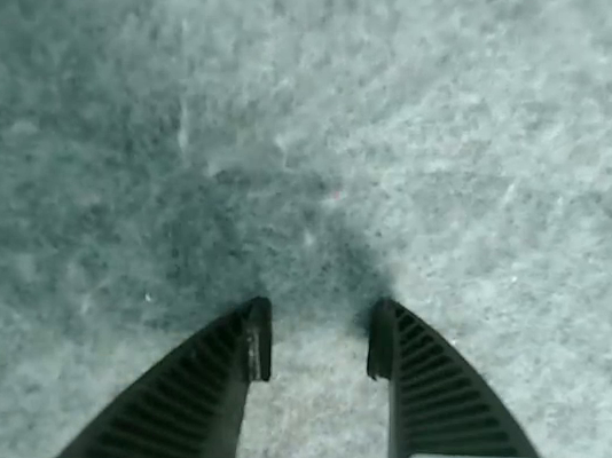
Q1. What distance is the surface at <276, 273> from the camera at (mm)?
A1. 118 millimetres.

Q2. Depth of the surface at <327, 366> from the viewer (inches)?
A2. 4.9 inches.

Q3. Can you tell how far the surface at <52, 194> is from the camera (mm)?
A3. 115 millimetres.

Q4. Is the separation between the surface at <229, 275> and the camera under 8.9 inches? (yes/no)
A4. Yes.

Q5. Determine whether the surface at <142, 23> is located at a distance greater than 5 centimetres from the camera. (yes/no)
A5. Yes.

